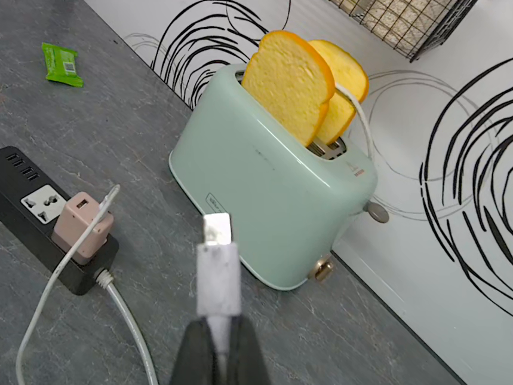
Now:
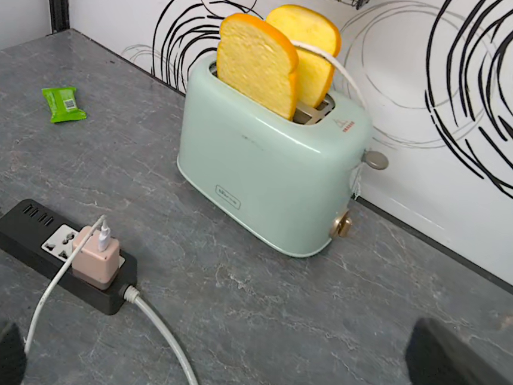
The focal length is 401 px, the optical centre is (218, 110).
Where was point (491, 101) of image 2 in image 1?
[480, 191]
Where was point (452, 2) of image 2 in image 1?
[470, 89]
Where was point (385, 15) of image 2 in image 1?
[404, 82]
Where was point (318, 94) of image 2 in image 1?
[333, 134]
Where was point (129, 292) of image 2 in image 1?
[104, 276]
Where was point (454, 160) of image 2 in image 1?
[431, 236]
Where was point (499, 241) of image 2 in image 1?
[453, 325]
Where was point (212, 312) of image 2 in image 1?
[182, 321]
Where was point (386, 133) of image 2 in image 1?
[373, 192]
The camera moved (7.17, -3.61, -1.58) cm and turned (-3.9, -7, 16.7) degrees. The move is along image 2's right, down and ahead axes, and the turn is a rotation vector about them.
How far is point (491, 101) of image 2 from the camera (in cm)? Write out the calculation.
In image 1: (480, 191)
Lens distortion: small
Corrected for the turn = (480, 191) rotated by (3.9, 7, -16.7) degrees = (564, 77)
Parallax in x = 564 - 491 = 73 px
Pixels from centre = 564 - 218 = 346 px
Depth = (focal length * move right - pixels from centre * move ahead) / parallax = (401 * 7.17 - 346 * (-1.58)) / 73 = (2875.17 - (-546.68)) / 73 = 3421.85 / 73 = 46.9 cm
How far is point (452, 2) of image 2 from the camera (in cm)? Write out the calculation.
In image 1: (470, 89)
Lens distortion: small, but non-square pixels can throw off triangulation
Estimated depth: about 46.4 cm
